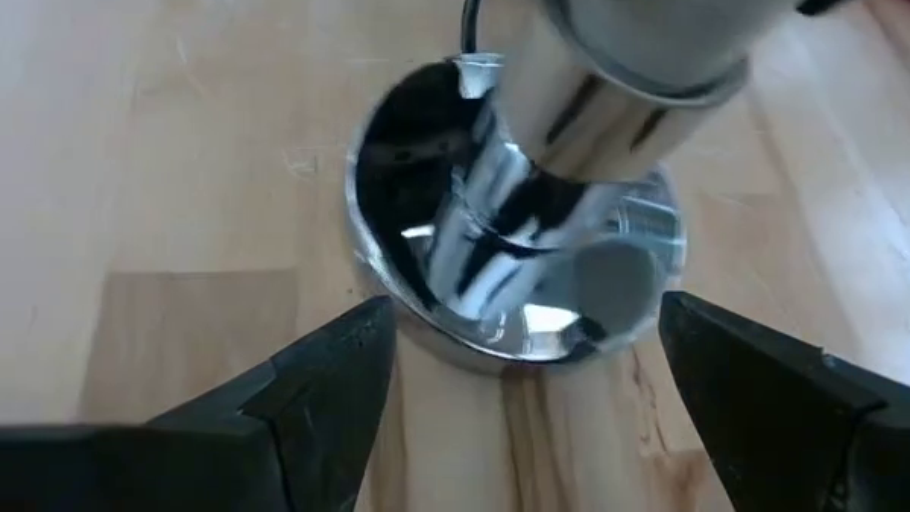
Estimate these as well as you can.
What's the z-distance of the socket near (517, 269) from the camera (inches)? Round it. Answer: About 5 inches.
